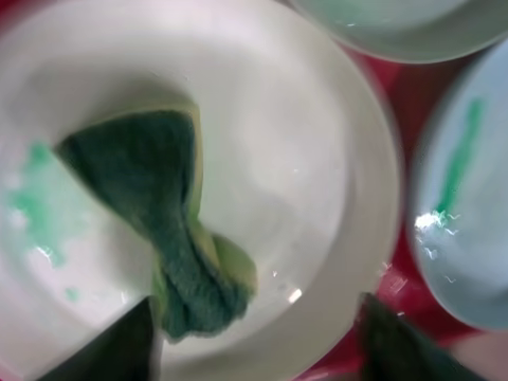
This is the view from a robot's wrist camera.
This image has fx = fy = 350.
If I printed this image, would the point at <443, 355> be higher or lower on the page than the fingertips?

lower

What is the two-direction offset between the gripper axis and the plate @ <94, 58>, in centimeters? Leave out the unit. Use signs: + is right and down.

-6.0, -6.1

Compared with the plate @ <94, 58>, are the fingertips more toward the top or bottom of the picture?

bottom

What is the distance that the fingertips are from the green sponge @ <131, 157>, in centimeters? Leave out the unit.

6.3

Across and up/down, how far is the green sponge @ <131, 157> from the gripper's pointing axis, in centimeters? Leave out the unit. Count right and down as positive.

-4.1, -3.3

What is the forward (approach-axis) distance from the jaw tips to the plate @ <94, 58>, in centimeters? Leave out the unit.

6.3

